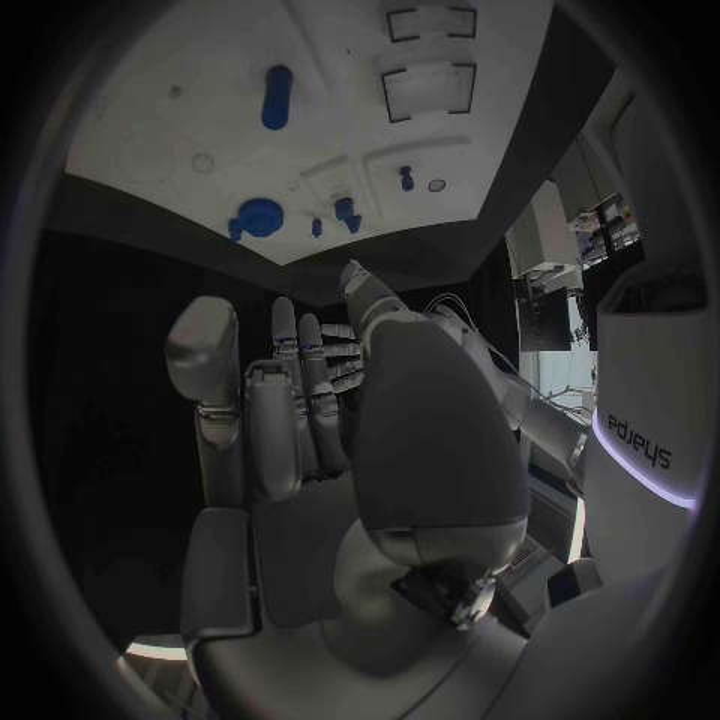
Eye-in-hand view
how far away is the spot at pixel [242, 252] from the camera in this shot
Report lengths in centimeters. 30.9 centimeters
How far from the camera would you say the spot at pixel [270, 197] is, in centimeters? 20.3 centimeters
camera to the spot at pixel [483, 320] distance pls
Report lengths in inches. 44.2 inches
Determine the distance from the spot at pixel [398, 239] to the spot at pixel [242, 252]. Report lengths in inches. 11.3 inches
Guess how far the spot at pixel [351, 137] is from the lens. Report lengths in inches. 5.7 inches
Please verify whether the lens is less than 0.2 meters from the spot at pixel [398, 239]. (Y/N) N
